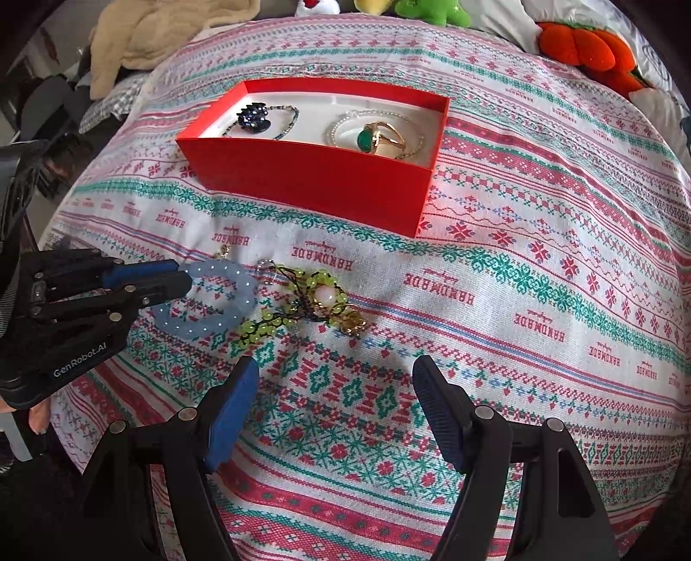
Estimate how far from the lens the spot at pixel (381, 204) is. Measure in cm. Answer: approximately 14.4 cm
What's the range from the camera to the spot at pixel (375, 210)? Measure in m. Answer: approximately 0.151 m
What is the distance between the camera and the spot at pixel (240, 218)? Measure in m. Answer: approximately 0.176 m
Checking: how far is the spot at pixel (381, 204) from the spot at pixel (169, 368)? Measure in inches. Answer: approximately 6.4 in
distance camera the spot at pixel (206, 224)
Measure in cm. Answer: approximately 18.6 cm
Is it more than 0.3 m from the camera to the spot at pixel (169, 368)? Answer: nope
